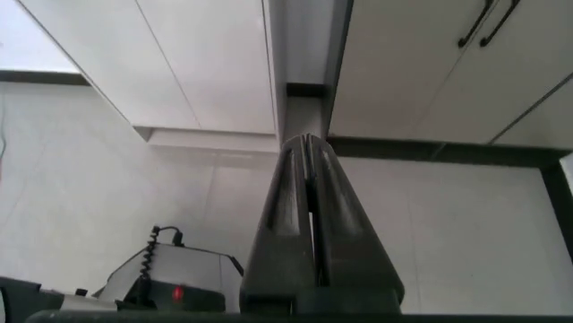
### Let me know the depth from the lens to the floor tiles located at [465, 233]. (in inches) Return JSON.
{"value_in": 41.2}

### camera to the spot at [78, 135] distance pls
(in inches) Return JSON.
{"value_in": 49.7}

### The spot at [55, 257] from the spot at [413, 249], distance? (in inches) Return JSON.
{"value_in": 52.1}

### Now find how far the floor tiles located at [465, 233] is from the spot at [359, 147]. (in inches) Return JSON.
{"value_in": 19.2}

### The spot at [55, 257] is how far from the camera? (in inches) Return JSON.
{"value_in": 43.1}

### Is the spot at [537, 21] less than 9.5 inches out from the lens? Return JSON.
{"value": false}

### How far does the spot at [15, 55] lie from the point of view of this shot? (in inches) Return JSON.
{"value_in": 51.5}

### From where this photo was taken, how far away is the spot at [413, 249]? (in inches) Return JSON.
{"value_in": 40.8}

